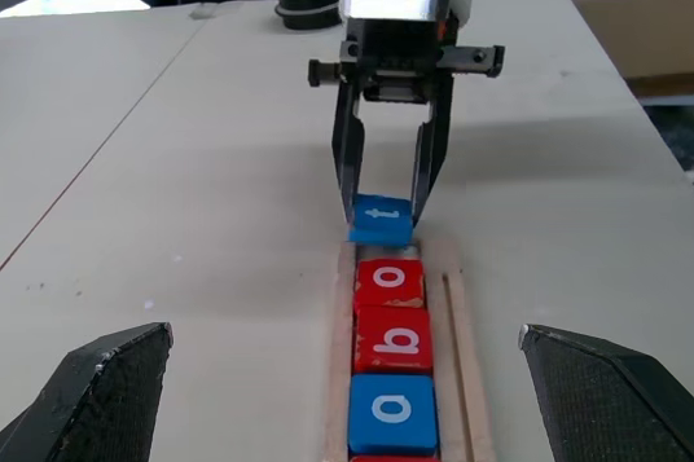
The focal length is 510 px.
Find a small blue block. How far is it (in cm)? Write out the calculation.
Location: (391, 405)
Edges: (348, 414), (435, 414)
Size in pixels = 435 − 348 = 87 px
Actual size ≈ 3.2 cm
Depth = focal length × actual size ÷ size in pixels = 510 × 3.2 ÷ 87 = 18.8 cm
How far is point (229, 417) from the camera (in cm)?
20.1
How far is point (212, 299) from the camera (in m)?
0.25
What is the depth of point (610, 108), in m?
0.35
